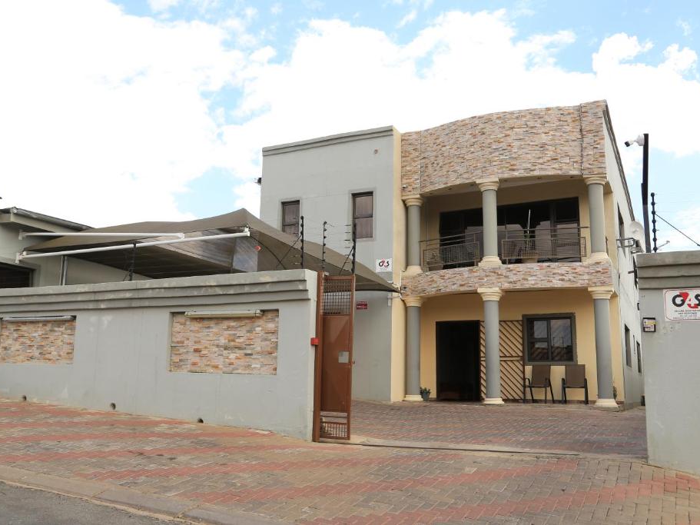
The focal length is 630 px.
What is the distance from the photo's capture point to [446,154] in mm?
17512

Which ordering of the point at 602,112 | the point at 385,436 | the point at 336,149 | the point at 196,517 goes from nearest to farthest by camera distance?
the point at 196,517 → the point at 385,436 → the point at 602,112 → the point at 336,149

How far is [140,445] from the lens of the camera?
832cm

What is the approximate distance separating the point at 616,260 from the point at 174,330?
12392 millimetres

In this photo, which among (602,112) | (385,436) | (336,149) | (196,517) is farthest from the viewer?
(336,149)

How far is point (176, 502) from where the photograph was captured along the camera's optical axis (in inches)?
233

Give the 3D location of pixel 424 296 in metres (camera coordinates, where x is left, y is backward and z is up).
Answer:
(-2.08, -17.54, -0.94)

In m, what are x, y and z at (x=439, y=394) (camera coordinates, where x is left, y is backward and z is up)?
(-2.62, -18.37, -3.85)

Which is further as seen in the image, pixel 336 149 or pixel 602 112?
pixel 336 149

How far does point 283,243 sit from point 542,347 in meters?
8.70

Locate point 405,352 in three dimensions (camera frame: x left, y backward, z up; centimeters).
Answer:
(-157, -1783, -254)

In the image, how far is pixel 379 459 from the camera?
314 inches

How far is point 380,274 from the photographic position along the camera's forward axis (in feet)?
57.6

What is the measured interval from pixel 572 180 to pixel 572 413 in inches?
274

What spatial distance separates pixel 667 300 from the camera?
7.54m

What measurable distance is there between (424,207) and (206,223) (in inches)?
351

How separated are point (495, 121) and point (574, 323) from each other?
5.97 meters

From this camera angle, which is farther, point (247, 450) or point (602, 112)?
point (602, 112)

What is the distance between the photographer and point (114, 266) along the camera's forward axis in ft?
55.0

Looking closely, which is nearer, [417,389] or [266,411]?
[266,411]

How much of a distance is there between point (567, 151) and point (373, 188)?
17.5ft

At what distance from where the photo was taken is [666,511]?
585 centimetres

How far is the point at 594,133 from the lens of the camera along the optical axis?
1592 cm
